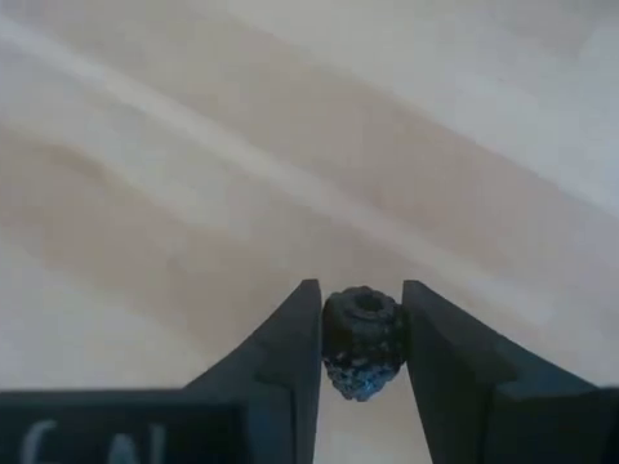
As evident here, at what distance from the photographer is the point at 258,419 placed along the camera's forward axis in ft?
0.14

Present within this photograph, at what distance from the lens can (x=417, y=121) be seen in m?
0.18

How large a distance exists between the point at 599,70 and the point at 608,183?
4.7 cm

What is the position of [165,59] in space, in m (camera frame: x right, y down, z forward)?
(-0.065, -0.078, 0.193)

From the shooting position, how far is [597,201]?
0.553 ft

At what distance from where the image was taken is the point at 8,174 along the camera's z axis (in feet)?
0.68

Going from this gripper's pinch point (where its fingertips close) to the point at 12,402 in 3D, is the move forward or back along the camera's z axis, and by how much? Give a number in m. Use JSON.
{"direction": "back", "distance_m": 0.072}

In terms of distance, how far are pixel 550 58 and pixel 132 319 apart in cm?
22.0

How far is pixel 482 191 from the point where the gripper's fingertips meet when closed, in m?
0.10

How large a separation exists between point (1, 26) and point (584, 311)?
295 mm

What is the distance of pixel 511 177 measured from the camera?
173 millimetres

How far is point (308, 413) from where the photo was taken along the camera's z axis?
0.242 feet

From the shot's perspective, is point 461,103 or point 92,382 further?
point 92,382

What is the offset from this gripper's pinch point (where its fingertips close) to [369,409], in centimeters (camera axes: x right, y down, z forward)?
(1.1, 6.2, 7.9)

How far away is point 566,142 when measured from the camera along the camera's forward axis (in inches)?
6.65

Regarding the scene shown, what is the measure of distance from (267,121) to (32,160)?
11.6cm

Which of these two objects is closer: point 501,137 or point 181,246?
point 501,137

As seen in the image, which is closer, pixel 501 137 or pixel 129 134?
pixel 501 137

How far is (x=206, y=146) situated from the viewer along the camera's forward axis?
0.19 meters

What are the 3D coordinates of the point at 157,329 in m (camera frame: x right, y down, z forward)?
(-0.071, 0.046, 0.200)

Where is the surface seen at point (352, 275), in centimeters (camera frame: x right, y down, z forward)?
(1.9, 1.9, 18.5)

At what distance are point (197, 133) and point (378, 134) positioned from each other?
0.267 ft

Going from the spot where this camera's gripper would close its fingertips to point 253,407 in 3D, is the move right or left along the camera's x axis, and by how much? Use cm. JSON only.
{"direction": "left", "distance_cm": 2.2}

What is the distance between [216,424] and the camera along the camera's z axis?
0.117 feet
